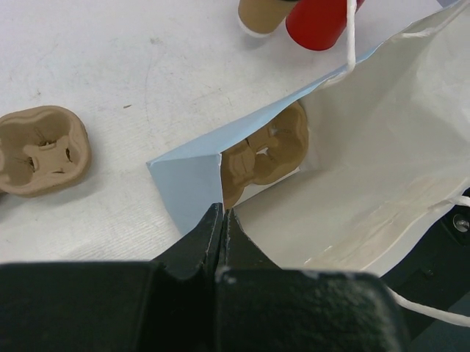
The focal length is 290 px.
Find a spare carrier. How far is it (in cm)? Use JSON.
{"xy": [40, 150], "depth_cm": 37.5}
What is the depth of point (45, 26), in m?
0.448
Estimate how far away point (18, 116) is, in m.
0.341
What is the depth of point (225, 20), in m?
0.514
